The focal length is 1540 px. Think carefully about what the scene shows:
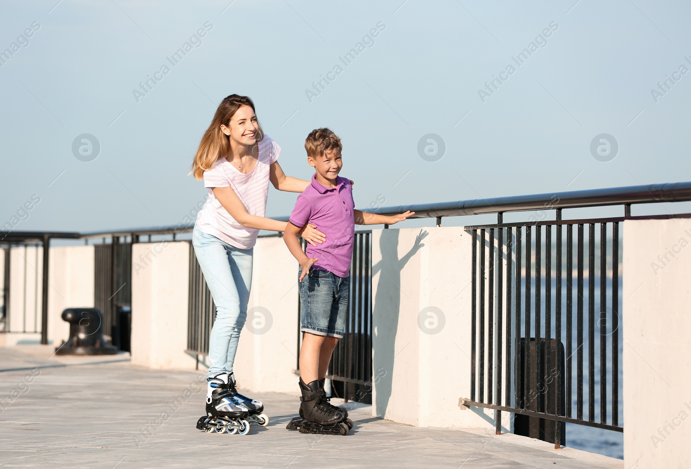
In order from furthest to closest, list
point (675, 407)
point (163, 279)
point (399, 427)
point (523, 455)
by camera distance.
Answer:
point (163, 279), point (399, 427), point (523, 455), point (675, 407)

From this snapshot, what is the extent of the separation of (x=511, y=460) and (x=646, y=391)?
1.16 m

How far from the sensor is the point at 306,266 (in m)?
8.34

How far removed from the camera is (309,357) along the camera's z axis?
8852 millimetres

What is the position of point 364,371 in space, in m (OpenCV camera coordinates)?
(0.14, 1.00, 11.33)

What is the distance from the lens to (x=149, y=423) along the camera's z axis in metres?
9.47

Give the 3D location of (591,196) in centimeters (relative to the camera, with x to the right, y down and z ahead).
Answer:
(117, -18, 735)

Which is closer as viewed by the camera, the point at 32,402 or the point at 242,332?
the point at 32,402

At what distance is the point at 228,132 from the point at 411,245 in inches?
54.5

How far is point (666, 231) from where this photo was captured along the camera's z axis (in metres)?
6.26

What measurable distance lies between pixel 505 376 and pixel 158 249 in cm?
878

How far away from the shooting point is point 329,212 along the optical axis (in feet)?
28.7

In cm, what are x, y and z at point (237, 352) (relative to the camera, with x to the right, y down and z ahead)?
(-98, 107, 1405)

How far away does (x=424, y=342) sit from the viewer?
9.27 m

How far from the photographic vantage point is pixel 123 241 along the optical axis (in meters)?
22.7

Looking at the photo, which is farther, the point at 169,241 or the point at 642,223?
the point at 169,241

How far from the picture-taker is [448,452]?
7.77m

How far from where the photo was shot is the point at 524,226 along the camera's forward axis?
28.5 feet

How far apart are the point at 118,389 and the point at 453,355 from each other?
15.2 ft

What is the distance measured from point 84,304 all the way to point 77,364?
6.15m

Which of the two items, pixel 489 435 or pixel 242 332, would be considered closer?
pixel 489 435

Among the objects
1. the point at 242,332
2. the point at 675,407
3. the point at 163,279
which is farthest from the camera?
the point at 163,279

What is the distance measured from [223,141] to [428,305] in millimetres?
1580
